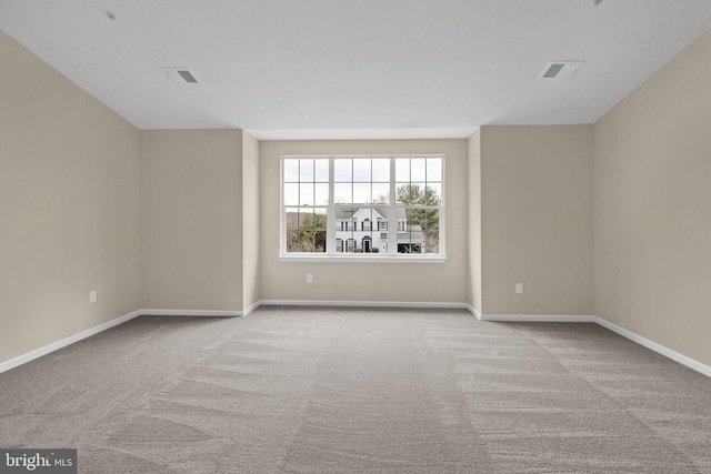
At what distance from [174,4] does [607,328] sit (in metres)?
5.32

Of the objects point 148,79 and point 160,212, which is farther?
point 160,212

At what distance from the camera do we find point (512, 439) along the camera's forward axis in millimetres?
2186

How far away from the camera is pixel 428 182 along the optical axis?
5977mm

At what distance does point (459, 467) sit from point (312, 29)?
10.4 feet

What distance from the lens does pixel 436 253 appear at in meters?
5.98

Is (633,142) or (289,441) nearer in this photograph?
(289,441)

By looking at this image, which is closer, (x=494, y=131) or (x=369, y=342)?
(x=369, y=342)

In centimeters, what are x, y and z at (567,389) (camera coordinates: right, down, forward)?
(149, 107, 288)

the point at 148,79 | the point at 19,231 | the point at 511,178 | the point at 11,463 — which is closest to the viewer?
the point at 11,463

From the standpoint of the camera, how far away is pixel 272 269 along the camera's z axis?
235 inches

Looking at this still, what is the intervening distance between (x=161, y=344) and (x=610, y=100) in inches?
209

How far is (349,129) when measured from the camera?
17.1 feet

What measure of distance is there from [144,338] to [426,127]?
13.2 ft

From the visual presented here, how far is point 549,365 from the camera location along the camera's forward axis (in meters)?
3.39

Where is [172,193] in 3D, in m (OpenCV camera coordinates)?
(-2.37, -0.56, 5.30)

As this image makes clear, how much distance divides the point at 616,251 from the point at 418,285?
2454 millimetres

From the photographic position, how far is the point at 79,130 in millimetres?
4188

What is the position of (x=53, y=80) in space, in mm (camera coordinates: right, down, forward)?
(-2825, -1467, 3824)

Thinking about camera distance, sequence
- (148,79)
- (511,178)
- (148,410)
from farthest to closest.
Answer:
(511,178), (148,79), (148,410)

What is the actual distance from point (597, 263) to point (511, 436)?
3552 millimetres

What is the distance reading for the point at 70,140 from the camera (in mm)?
4062

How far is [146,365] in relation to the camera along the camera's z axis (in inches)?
133
